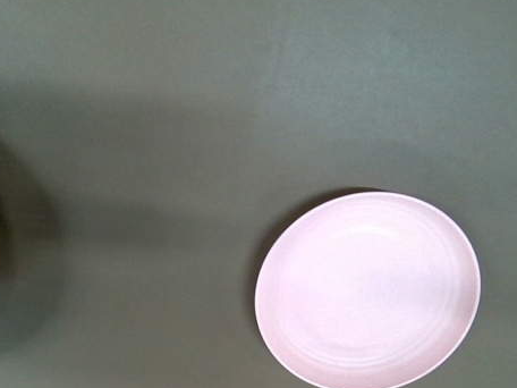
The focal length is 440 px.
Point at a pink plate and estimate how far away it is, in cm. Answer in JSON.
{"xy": [367, 289], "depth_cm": 40.5}
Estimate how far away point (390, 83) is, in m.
0.353
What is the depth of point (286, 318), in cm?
41.3
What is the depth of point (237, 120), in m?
0.368
